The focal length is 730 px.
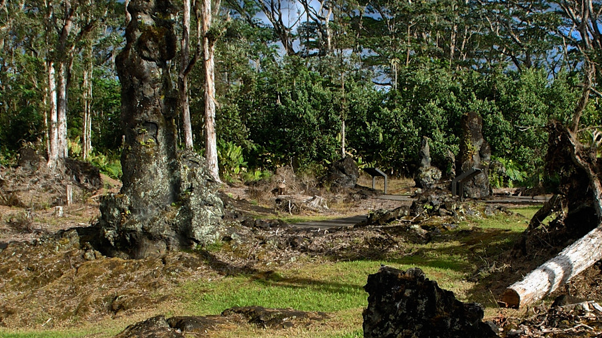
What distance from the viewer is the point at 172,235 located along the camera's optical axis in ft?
42.8

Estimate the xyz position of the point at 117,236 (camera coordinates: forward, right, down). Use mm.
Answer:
(12897, -3178, 1189)

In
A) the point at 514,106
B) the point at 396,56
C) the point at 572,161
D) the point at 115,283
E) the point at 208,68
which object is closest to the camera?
the point at 572,161

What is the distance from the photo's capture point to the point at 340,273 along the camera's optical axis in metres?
11.7

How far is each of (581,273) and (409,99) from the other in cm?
2437

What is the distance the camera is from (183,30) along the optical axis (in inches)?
1142

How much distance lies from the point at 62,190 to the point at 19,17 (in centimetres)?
1161

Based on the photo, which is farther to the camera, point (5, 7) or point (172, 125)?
point (5, 7)

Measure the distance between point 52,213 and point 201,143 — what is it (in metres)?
11.7

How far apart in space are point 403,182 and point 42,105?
668 inches

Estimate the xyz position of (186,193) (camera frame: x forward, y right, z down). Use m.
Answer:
(13.36, -2.05, 0.46)

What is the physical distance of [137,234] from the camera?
1274cm

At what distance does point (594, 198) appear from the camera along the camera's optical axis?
9448 millimetres

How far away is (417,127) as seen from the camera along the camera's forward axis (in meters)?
31.3

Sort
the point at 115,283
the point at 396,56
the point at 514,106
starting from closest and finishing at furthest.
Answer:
1. the point at 115,283
2. the point at 514,106
3. the point at 396,56

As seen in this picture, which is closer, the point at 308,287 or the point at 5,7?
the point at 308,287

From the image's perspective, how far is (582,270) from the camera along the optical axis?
827 cm

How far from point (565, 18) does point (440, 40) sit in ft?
28.3

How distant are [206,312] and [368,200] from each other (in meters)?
14.7

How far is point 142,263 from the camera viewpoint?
12377 mm

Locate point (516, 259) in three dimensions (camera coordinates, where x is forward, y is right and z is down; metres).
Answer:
(10.39, 3.18, 1.33)

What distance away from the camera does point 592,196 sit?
957 centimetres
